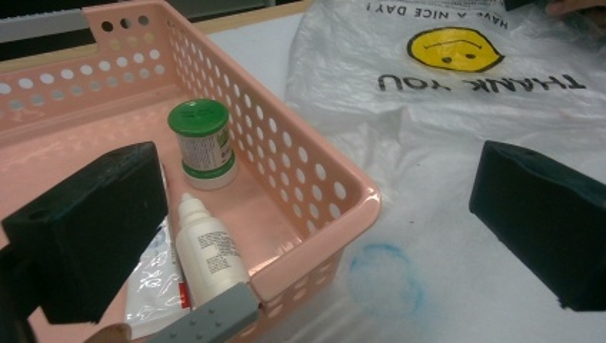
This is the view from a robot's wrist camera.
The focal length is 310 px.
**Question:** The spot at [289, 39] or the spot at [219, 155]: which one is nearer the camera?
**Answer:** spot at [219, 155]

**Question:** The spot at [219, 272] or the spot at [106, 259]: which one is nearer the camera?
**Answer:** spot at [106, 259]

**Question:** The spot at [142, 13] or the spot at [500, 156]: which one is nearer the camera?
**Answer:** spot at [500, 156]

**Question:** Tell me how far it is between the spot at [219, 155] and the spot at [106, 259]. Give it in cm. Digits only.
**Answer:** 15.7

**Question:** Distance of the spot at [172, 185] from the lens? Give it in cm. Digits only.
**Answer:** 23.4

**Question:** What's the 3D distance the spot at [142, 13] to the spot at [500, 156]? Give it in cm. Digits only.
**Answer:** 30.9

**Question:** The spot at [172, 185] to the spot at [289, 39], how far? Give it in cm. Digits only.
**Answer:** 27.8

